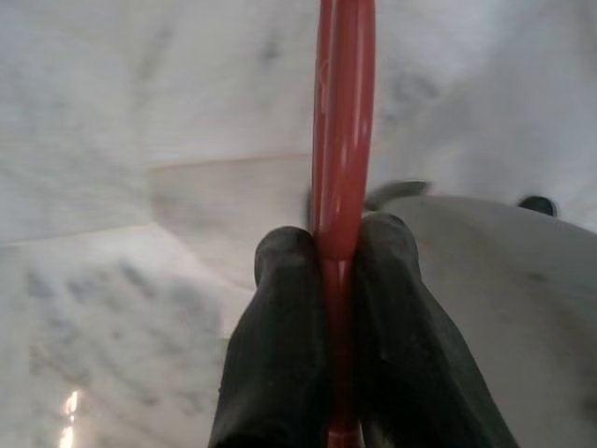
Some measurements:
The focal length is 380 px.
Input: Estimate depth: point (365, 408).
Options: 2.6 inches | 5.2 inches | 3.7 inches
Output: 2.6 inches
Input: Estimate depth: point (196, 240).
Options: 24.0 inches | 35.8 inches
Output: 24.0 inches
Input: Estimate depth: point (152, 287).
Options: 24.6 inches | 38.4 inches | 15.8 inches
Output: 24.6 inches
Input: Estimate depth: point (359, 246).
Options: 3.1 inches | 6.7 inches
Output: 3.1 inches
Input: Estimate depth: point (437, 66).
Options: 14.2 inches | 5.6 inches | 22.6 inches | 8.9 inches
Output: 22.6 inches
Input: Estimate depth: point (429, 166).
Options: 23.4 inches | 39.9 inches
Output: 23.4 inches
